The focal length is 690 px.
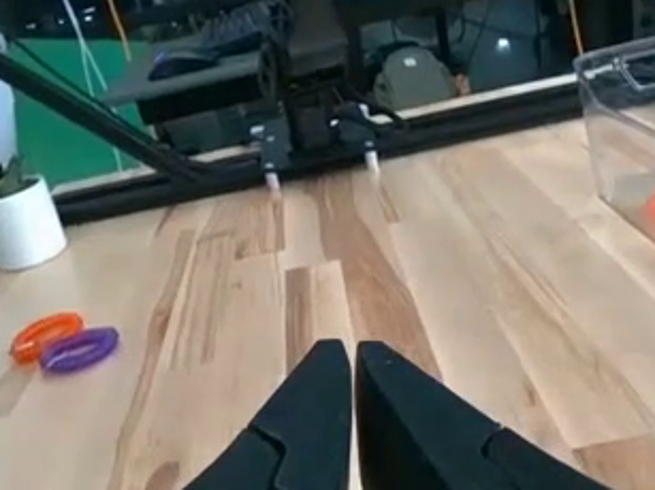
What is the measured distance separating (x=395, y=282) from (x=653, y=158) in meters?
0.18

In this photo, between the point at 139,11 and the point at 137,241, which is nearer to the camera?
the point at 137,241

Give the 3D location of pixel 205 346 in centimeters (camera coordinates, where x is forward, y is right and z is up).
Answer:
(46.2, -8.2, -6.8)

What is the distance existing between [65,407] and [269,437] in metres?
0.40

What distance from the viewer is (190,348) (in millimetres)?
465

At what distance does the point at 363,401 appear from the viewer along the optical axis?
0.307 feet

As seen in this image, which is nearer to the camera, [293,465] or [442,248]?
[293,465]

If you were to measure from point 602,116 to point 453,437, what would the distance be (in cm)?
49.0

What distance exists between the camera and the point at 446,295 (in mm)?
463

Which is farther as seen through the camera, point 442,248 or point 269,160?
point 269,160

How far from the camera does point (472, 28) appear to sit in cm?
286.5

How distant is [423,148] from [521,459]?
0.70 m

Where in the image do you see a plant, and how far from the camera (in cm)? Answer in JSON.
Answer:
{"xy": [20, 216], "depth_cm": 64.4}

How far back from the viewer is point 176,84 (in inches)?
37.68

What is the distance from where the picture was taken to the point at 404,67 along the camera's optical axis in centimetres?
305.7

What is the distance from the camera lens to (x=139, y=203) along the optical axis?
75.0cm

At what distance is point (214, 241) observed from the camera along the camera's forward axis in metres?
0.64

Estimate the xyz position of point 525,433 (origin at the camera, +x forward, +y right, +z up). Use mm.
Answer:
(332, 93, -89)
